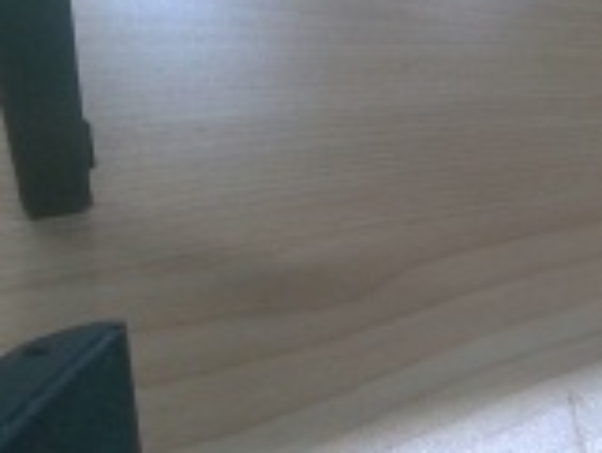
What is the distance between point <84, 301> and point <547, 394>, measured point to point? Answer in m.
around 0.088 m
What is the distance between point <454, 267> and point <338, 24>, measured point to point? Answer in m.
around 0.087 m
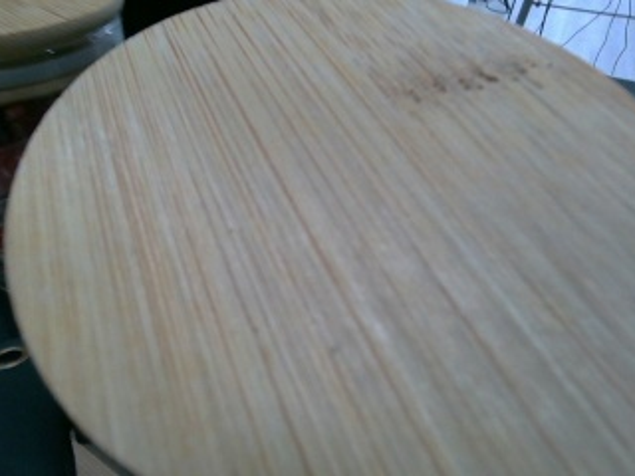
What is the distance between point <34, 48> and point <574, 40>, measured point to point? Answer in m.
around 2.057 m
What is the distance between point <586, 42> and point <2, 318>, measured point to point? Answer in m.
around 2.082 m
